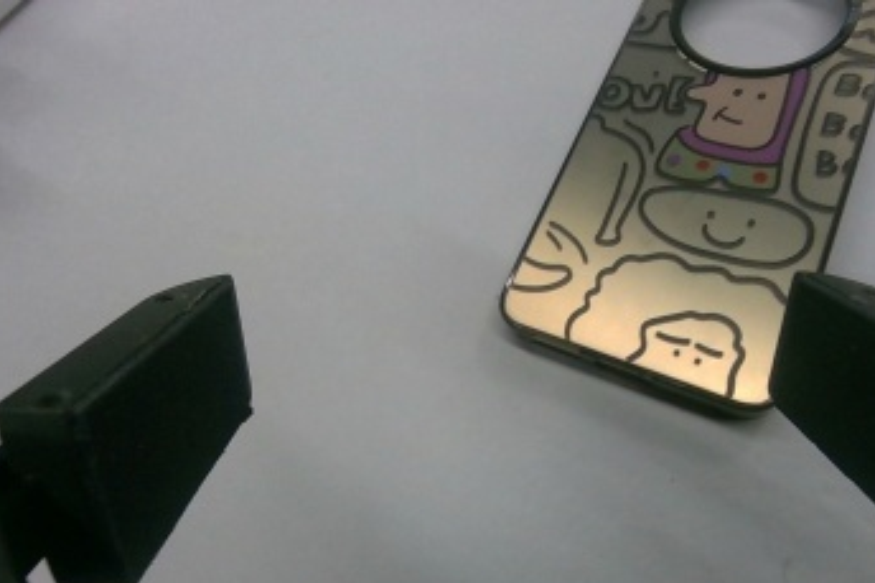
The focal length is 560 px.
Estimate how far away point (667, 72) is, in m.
0.18
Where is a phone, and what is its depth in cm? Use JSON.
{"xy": [690, 215], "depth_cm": 15.7}
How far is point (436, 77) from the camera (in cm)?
22.3
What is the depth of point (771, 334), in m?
0.14
